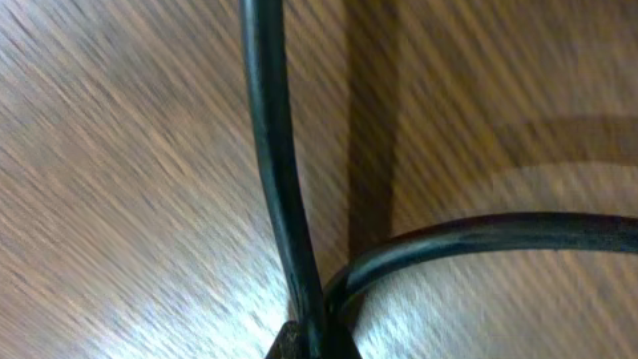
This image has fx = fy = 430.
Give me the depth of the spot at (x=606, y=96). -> 6.5 cm
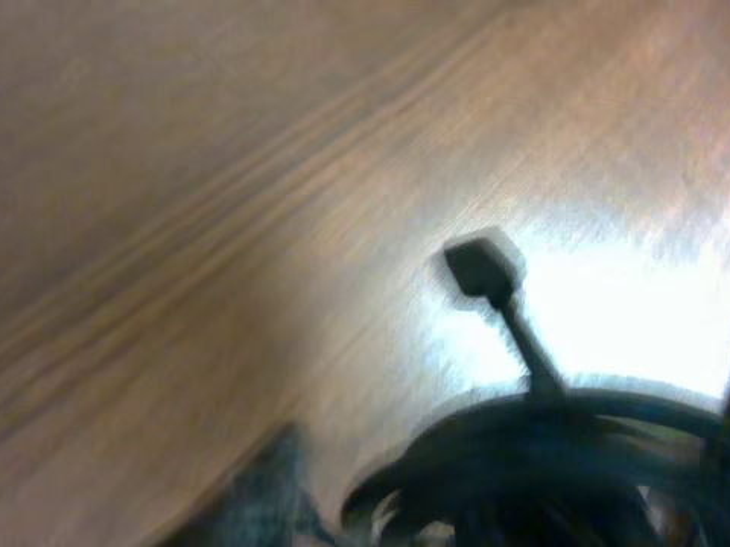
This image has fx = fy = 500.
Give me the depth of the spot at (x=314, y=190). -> 26.0 cm
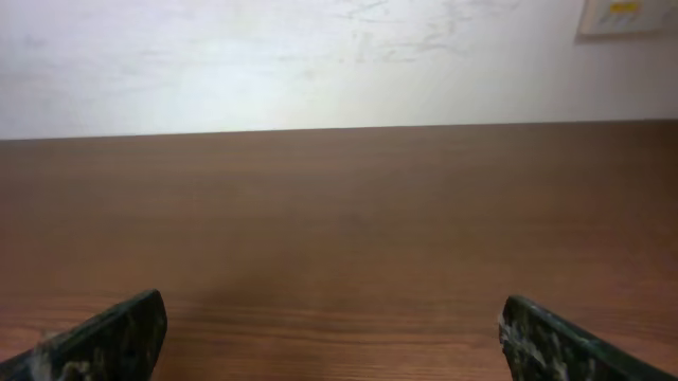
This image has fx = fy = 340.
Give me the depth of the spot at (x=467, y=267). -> 32.0 cm
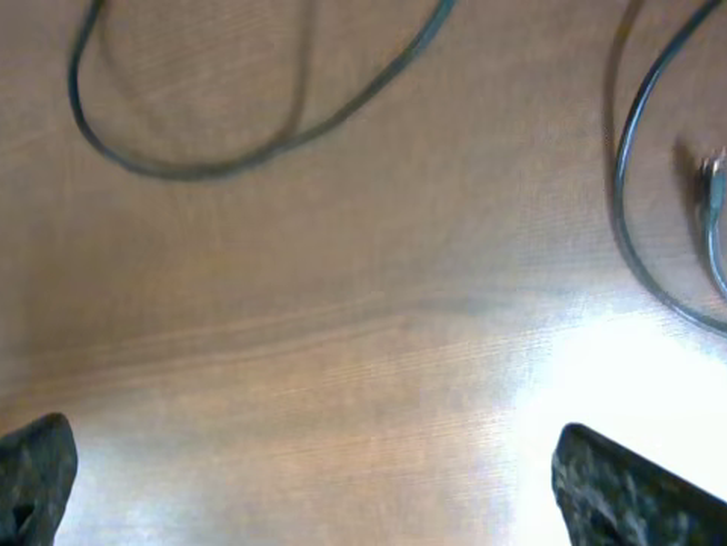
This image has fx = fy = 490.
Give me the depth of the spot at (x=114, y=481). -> 35.7 cm
